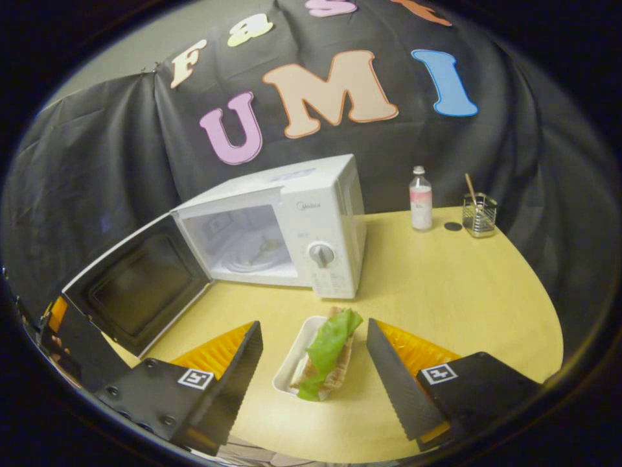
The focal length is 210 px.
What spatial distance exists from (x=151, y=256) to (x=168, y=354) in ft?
0.91

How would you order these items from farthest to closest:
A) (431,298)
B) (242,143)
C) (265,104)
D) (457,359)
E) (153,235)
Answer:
1. (242,143)
2. (265,104)
3. (153,235)
4. (431,298)
5. (457,359)

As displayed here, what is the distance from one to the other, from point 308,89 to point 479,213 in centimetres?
62.7

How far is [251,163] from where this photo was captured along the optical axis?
0.71 m

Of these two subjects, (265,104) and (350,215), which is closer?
(350,215)

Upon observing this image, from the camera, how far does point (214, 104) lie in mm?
609

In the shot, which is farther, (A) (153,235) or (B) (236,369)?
(A) (153,235)

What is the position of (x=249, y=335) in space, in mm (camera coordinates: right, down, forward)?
(-40, 74, 115)

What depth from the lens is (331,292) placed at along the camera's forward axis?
389 millimetres

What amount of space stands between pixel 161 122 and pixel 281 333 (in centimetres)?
118.7

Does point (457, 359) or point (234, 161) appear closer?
point (457, 359)

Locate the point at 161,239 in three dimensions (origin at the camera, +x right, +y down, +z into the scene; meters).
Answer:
(-0.364, 0.013, 0.413)

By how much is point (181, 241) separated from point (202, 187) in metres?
0.50

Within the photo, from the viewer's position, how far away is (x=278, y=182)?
0.36m

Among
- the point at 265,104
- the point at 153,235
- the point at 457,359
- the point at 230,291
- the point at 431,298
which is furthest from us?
the point at 265,104

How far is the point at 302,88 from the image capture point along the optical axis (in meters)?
0.50

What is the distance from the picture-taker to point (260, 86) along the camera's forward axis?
527mm

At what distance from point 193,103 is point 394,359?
1.06 metres

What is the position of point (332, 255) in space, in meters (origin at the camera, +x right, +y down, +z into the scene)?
(0.034, 0.040, 0.335)

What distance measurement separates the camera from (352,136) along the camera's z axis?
21.88 inches

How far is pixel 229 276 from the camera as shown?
514mm

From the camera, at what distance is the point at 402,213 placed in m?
0.64

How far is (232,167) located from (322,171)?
1.761ft
